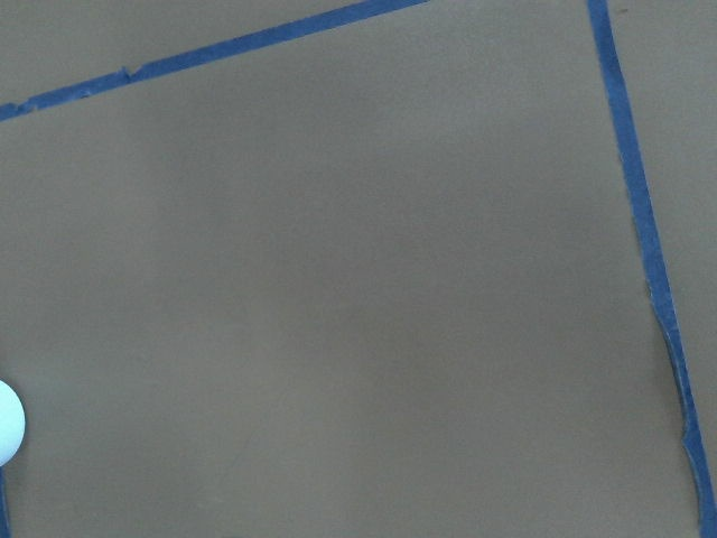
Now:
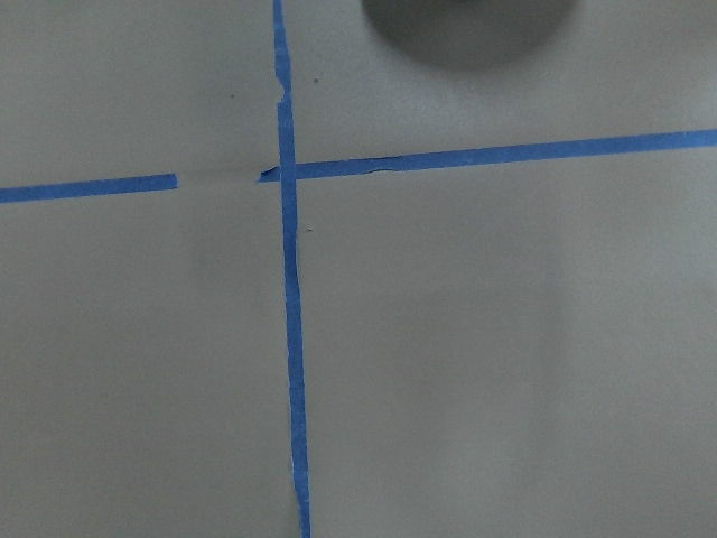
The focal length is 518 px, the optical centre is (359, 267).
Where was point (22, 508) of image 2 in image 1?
[318, 389]
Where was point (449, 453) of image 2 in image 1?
out of view
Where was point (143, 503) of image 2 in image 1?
[463, 363]
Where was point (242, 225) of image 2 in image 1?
[534, 24]
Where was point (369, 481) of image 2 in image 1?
out of view
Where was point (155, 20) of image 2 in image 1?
out of view
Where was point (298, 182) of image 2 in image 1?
out of view
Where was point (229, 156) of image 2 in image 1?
out of view
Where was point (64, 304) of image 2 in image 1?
[332, 153]
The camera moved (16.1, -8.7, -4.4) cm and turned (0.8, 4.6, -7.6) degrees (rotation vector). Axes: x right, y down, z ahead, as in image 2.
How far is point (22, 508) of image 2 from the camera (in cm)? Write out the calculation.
In image 1: (318, 389)
Lens distortion: small
Without the rotation = (318, 389) rotated by (-0.8, -4.6, 7.6) degrees = (259, 389)
Parallax in x = 259 − 22 = 237 px
Pixels from centre = 259 − 359 = -100 px
Depth = (focal length × move right − pixels from centre × move ahead) ÷ parallax = (518 × 16.1 − (-100) × (-4.4)) ÷ 237 = (8339.8 − 440) ÷ 237 = 7899.8 ÷ 237 = 33.3 cm
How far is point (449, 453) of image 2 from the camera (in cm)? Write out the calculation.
In image 1: out of view, so can't triangulate
Depth by eye ≈ 30.9 cm
